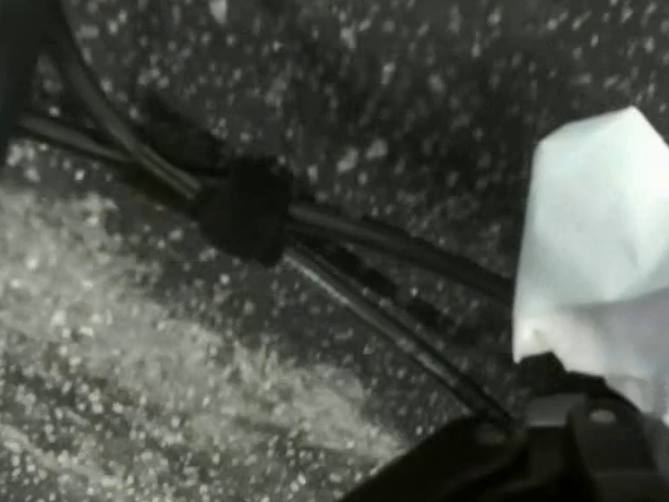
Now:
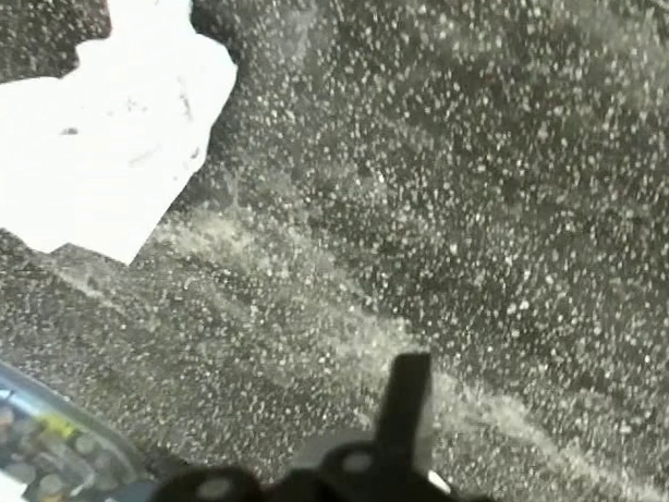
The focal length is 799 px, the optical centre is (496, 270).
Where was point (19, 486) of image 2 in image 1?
out of view
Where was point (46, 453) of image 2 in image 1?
out of view
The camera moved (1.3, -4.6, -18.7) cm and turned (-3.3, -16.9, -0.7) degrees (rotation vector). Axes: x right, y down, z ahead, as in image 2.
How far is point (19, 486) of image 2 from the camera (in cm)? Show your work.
Match in image 1: out of view, so can't triangulate
Depth ≈ 42.9 cm
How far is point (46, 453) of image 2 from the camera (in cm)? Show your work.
Match in image 1: out of view, so can't triangulate
Depth ≈ 45.9 cm
